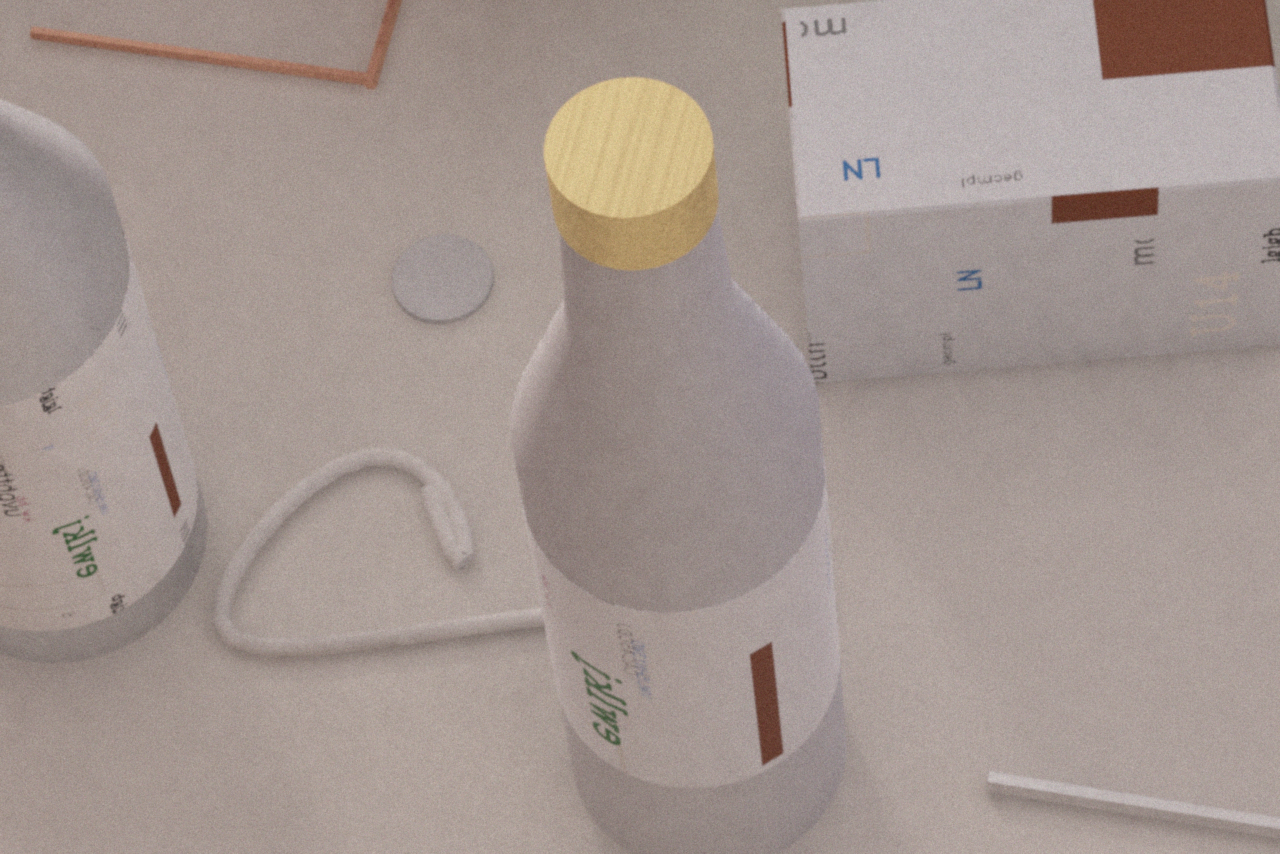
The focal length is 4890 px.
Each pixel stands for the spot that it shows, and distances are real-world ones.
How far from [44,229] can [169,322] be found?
15.6 cm

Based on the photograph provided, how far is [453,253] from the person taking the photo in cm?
113.0

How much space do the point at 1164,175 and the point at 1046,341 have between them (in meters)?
0.063

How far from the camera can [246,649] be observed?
107.9cm

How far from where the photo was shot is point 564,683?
1.004 metres

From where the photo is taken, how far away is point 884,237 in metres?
1.056

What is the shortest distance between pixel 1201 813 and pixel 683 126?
24.7cm

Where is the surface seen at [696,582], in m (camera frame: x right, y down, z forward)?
(0.011, 0.030, 0.938)

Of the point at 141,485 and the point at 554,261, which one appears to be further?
the point at 554,261

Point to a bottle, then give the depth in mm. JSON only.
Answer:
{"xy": [675, 501], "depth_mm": 920}

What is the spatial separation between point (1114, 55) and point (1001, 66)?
25 mm

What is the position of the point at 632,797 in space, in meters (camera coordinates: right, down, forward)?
(-0.002, 0.078, 1.023)

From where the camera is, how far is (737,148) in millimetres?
1142

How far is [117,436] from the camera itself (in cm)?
102.4

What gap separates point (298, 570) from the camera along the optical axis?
3.581ft

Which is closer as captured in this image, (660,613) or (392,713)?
(660,613)

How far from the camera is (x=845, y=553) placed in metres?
1.083

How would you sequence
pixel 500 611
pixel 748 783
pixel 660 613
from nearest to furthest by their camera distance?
pixel 660 613
pixel 748 783
pixel 500 611
